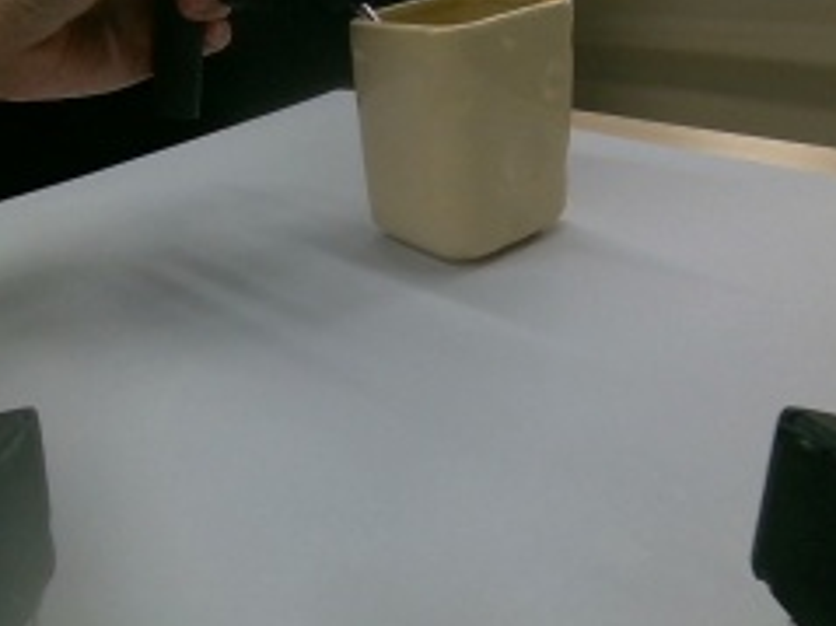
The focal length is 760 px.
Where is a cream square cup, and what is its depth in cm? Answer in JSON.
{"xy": [463, 61], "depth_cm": 31.6}
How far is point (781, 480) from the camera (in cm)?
8.6
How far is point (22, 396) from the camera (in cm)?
33.0
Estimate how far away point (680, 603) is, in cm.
19.8
